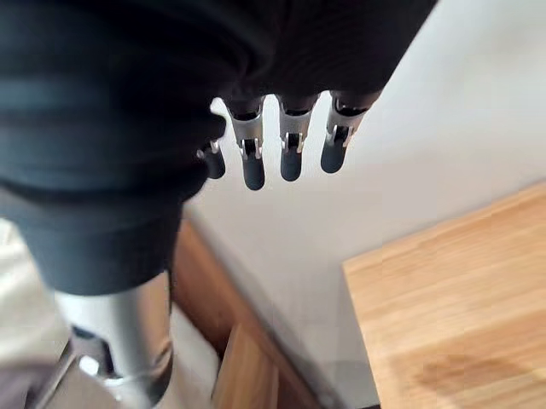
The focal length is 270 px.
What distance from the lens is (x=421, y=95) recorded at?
1.415ft

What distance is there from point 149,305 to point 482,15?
0.55 m

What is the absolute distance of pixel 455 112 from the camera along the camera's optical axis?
1.438 feet

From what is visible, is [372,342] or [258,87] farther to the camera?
[372,342]

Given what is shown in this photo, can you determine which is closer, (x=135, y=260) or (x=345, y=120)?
(x=135, y=260)

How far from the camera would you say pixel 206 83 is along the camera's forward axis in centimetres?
5.4

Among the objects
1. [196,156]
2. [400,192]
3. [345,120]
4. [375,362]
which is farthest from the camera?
[400,192]

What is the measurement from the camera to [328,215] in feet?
1.77

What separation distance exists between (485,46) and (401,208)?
273mm

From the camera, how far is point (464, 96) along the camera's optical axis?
1.399 ft

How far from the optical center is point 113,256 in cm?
6.1

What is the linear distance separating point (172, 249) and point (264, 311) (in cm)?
65.7

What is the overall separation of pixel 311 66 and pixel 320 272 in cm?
57.2

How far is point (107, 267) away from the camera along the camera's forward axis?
0.202 feet

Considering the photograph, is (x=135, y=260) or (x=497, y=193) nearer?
(x=135, y=260)

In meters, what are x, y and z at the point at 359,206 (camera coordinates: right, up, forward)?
(0.194, 0.021, 0.525)

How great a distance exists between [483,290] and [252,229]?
1.299 feet

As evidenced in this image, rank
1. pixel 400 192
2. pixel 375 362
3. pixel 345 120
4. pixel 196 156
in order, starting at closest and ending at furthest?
pixel 196 156, pixel 345 120, pixel 375 362, pixel 400 192

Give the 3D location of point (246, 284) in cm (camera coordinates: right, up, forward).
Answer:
(-3.4, -16.1, 64.8)

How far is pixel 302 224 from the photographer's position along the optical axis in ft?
1.82

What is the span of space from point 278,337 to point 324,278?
0.24 metres

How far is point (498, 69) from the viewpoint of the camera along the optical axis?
40.4cm

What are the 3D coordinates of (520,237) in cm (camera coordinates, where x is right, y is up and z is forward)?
(40.7, -3.1, 41.9)
